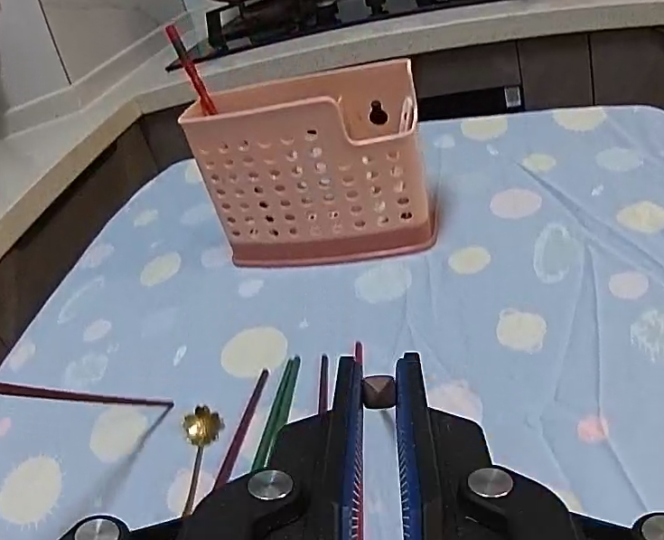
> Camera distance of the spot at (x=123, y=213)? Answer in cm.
It's about 67.4 cm away.
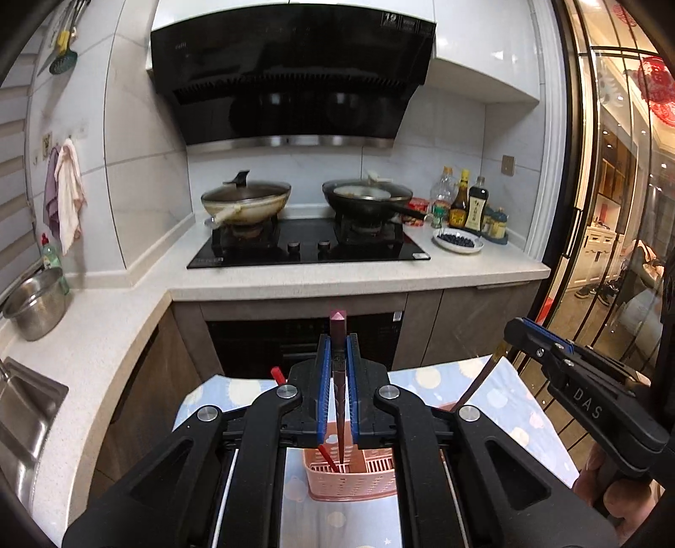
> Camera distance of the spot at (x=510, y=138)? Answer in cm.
It's about 87.4 cm away.
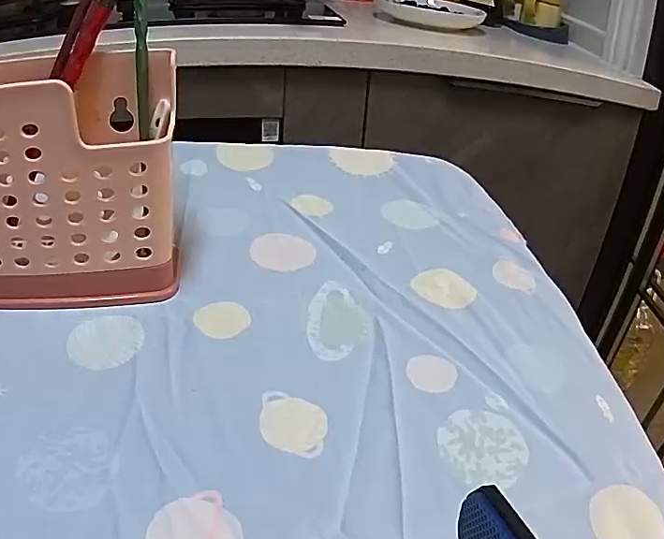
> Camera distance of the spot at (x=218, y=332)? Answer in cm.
It's about 32.8 cm away.
